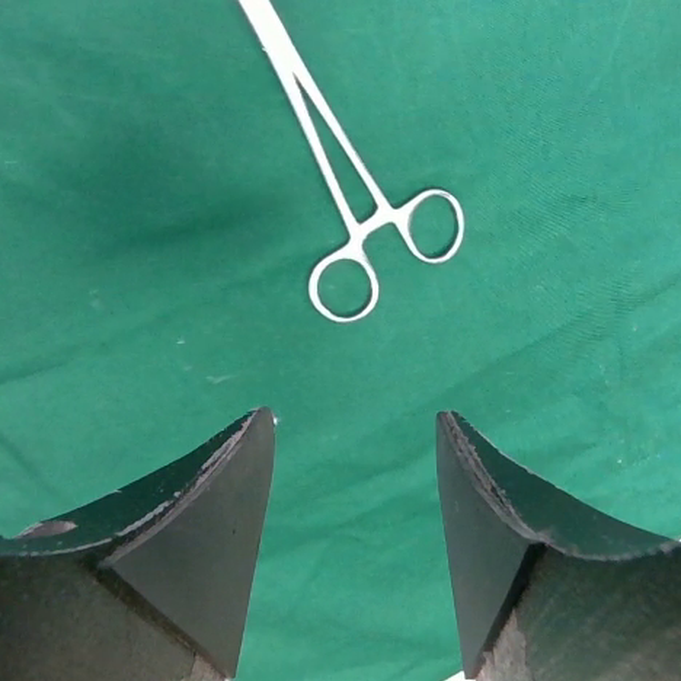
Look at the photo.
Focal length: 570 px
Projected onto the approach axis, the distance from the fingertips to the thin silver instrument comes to 11.5 cm.
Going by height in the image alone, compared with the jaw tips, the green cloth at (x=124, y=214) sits higher.
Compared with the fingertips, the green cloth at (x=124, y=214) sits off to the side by 8.1 cm to the left.
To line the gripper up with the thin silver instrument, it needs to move 2.4 cm to the left.
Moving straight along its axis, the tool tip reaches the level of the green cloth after 7.6 cm.
